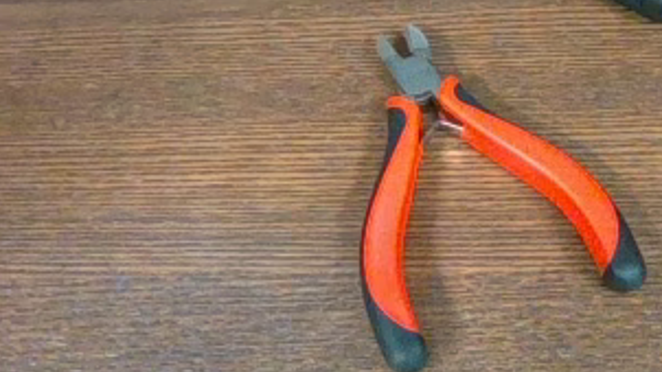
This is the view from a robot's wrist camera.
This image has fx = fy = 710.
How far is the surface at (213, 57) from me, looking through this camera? 251 mm.
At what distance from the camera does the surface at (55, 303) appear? 218 mm.
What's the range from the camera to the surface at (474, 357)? 185 mm.
